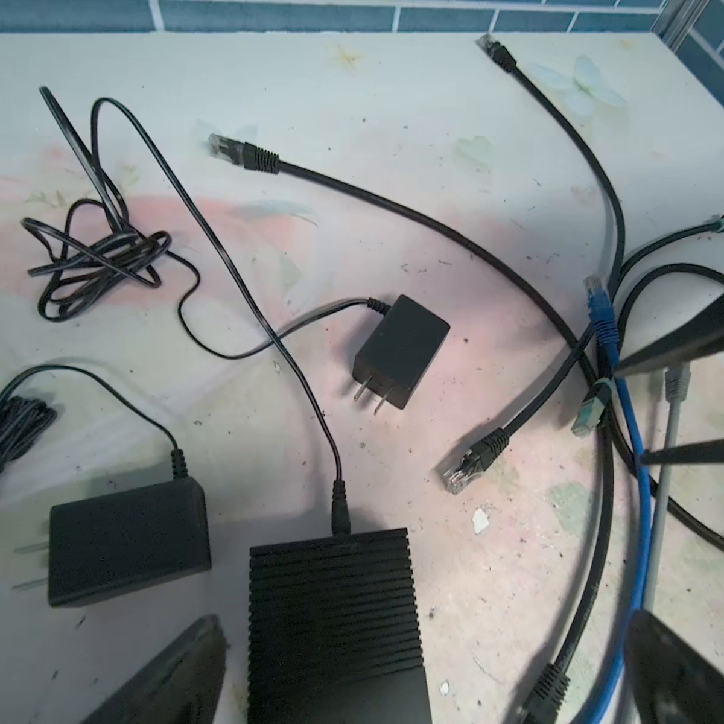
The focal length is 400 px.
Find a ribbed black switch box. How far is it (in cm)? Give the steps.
Position in the image: (335, 613)
Edges: (250, 626), (418, 626)
Span in the image = 418 − 250 = 168 px
Physical span ≈ 6.6 cm
Distance from the camera = focal length × physical span ÷ span in the image = 400 × 6.6 ÷ 168 = 15.7 cm
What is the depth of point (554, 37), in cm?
46.8
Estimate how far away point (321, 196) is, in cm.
28.5
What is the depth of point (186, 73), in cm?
30.0
